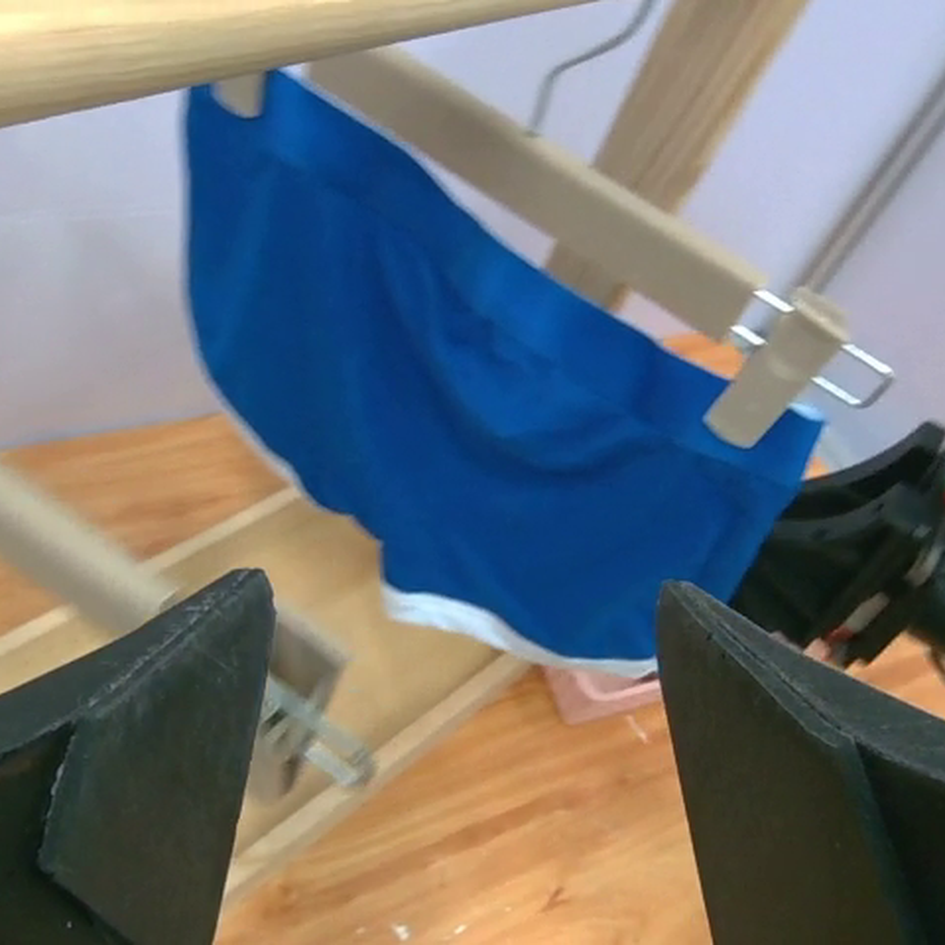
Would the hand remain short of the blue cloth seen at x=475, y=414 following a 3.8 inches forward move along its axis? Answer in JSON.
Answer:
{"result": true}
